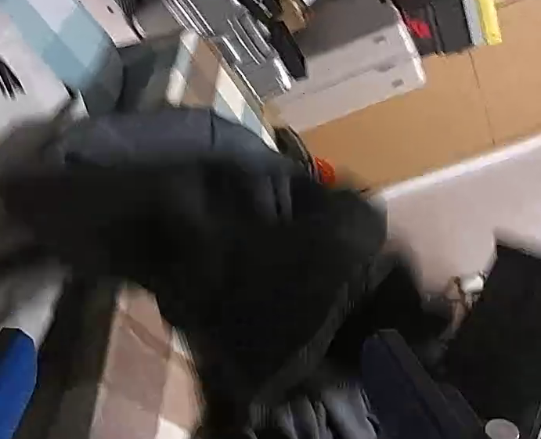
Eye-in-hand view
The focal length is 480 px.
Range to point (195, 19)? Answer in a sentence.
Answer: That's 1.22 meters.
Quick check: how far is point (160, 15) from point (195, 19)? Tell me briefly.
Answer: Best guess: 0.09 meters.
Quick one: how much further out is point (477, 188) than point (282, 119)? Tell me briefly.
Answer: By about 0.65 meters.
Compare point (14, 267) with point (497, 188): which one is closer to the camera? Answer in a sentence.
Answer: Point (14, 267) is nearer the lens.
How far is point (277, 76) located from point (14, 267)? Answer in a sentence.
Answer: That's roughly 1.20 meters.
